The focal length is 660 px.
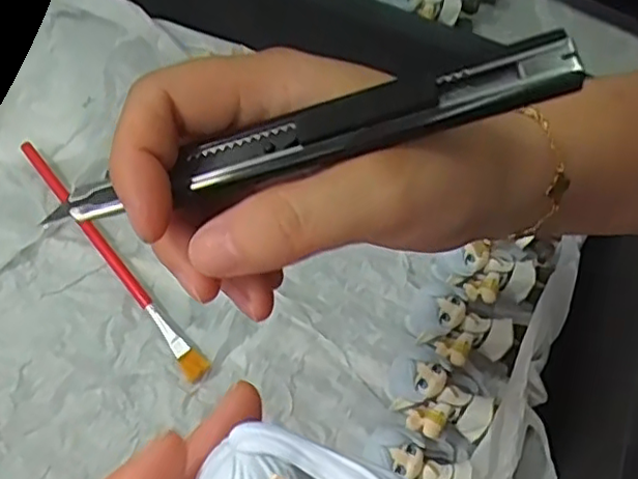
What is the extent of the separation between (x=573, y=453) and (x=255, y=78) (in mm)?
207

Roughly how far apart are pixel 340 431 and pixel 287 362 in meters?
0.042

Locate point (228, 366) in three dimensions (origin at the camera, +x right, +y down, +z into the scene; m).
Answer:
(-0.045, 0.062, 0.322)

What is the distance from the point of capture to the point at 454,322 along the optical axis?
0.320 m

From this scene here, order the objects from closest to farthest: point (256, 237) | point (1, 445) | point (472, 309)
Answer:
point (256, 237) < point (1, 445) < point (472, 309)

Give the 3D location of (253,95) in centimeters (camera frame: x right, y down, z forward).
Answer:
(-1.7, -3.7, 16.9)

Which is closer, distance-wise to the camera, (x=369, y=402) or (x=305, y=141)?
(x=305, y=141)

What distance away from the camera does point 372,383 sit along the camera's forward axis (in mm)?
325

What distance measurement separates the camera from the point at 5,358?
30.9cm

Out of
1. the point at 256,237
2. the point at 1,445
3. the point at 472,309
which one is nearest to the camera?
the point at 256,237

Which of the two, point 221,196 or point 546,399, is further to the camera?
point 546,399

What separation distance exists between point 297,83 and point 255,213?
39 mm

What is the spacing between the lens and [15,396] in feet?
0.989

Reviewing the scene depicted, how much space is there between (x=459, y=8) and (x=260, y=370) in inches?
10.54

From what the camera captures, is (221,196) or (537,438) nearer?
(221,196)

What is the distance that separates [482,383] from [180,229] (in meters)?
0.203

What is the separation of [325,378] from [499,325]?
0.090 m

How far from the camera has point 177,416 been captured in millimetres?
305

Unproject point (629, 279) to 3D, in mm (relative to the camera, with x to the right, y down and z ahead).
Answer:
(155, 20, 327)

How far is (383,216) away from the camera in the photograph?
159mm

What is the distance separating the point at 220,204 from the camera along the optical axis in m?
0.171

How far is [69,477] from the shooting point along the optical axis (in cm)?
28.6

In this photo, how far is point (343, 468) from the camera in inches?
4.82
